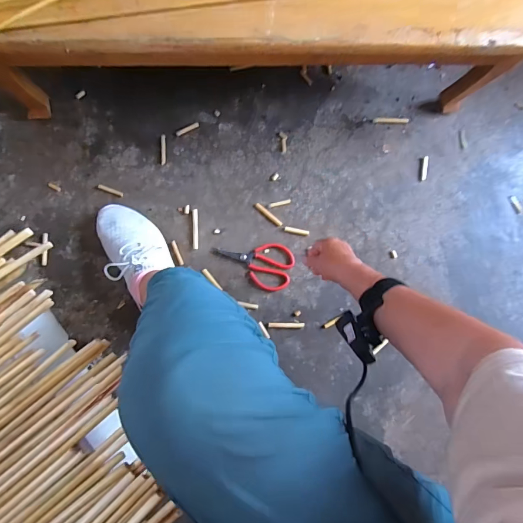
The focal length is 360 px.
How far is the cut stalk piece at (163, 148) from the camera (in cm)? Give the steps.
Edges: (163, 134), (163, 165)
Actual size ≈ 6.3 cm
Apparent size = 165 - 134 = 31 px
Distance from the camera = focal length * actual size / apparent size = 360 * 6.3 / 31 = 73.2 cm
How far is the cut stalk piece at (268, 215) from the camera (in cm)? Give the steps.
Edges: (255, 203), (281, 226)
Actual size ≈ 7.2 cm
Apparent size = sqrt((281 - 255)^2 + (226 - 203)^2) = 35 px
Distance from the camera = focal length * actual size / apparent size = 360 * 7.2 / 35 = 74.1 cm
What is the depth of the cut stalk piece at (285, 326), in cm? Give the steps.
Edges: (266, 325), (304, 326)
Actual size ≈ 7.5 cm
Apparent size = sqrt((304 - 266)^2 + (326 - 325)^2) = 38 px
Distance from the camera = focal length * actual size / apparent size = 360 * 7.5 / 38 = 71.1 cm
